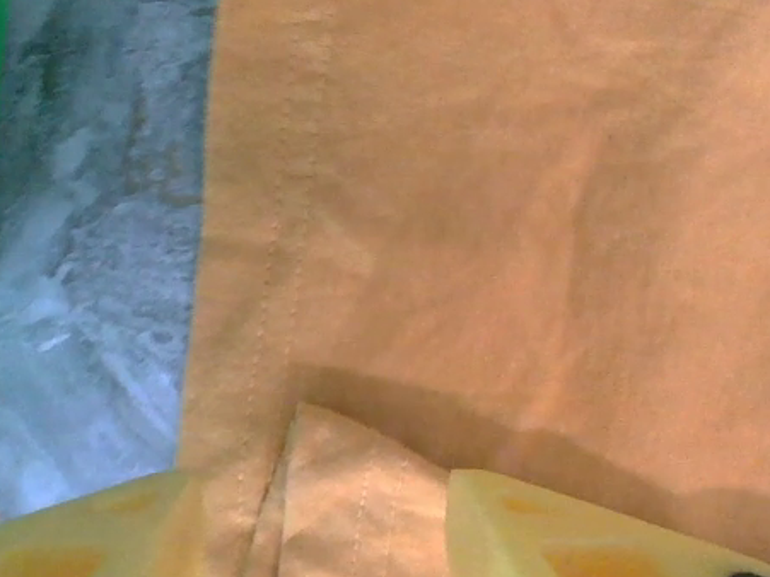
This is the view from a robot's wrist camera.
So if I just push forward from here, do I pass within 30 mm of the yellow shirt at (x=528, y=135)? No
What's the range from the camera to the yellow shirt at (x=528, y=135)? 131 mm
